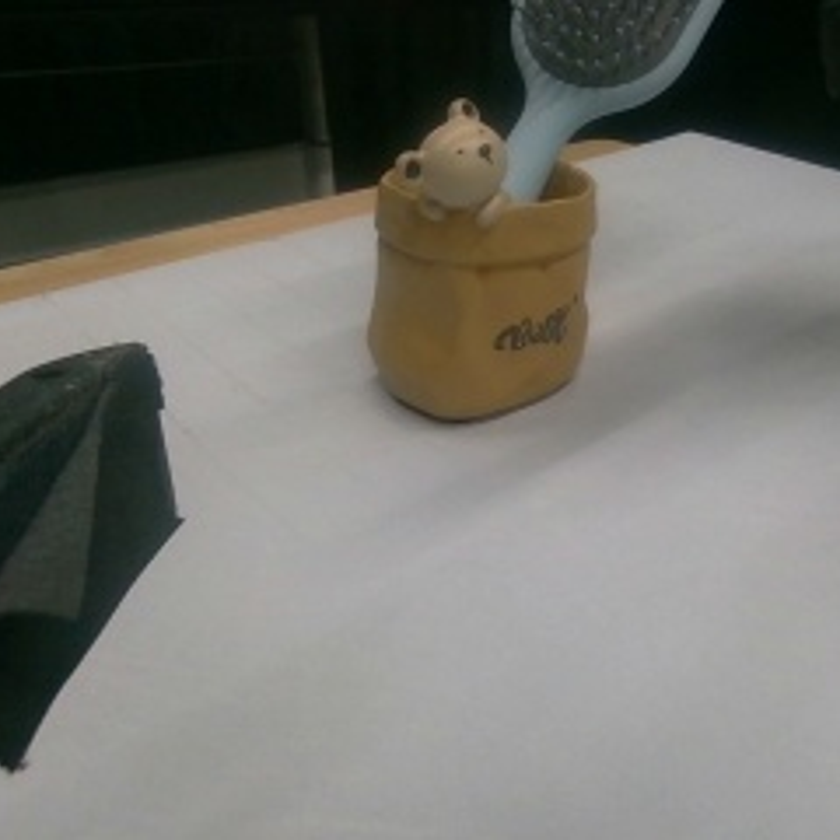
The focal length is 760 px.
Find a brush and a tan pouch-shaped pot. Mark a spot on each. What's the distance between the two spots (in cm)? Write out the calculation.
Brush: at (603, 50), depth ≈ 25.8 cm
Tan pouch-shaped pot: at (481, 288), depth ≈ 24.7 cm
Offset in the image plane ≈ 9.4 cm
Depth offset = 25.8 - 24.7 = 1.1 cm
Straight-line distance = sqrt(offset in the image plane^2 + depth offset^2) = sqrt(9.4^2 + 1.1^2) = 9.5 cm
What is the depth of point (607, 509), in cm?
23.9
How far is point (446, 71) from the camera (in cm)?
198.7
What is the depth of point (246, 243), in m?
0.437
